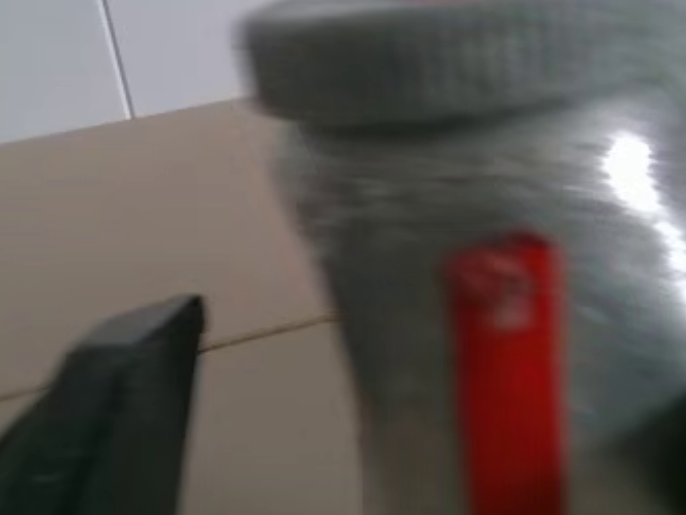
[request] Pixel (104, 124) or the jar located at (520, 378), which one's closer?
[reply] jar located at (520, 378)
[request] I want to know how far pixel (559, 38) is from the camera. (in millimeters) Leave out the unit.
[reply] 65
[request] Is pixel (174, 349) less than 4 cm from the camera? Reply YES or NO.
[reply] NO.
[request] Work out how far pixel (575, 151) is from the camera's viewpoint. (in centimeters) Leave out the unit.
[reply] 6.8
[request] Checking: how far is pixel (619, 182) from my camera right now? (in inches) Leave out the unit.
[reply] 2.7
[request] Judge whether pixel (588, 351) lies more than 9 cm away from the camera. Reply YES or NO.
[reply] NO.
